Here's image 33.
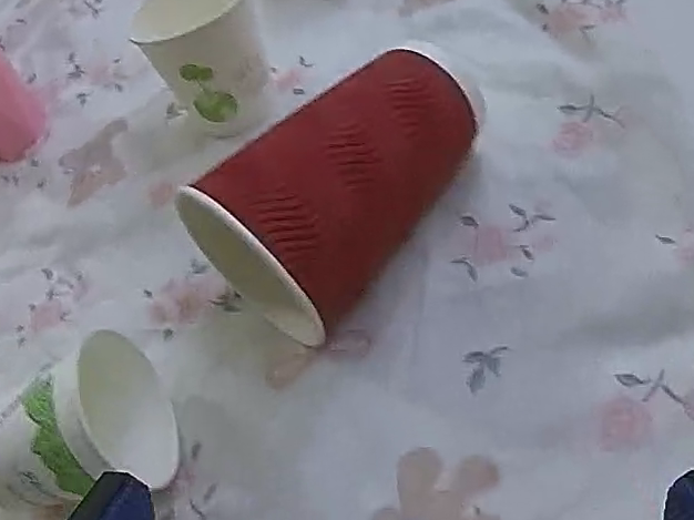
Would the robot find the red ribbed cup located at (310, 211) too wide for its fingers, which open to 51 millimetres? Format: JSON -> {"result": true}
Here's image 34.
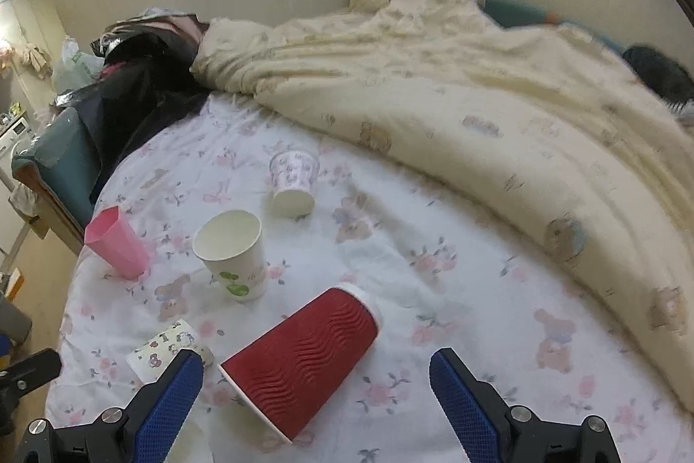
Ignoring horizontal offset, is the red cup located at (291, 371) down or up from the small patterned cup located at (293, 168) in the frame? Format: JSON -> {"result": "down"}
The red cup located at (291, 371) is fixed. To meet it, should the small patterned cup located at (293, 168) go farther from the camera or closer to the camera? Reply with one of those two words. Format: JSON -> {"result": "closer"}
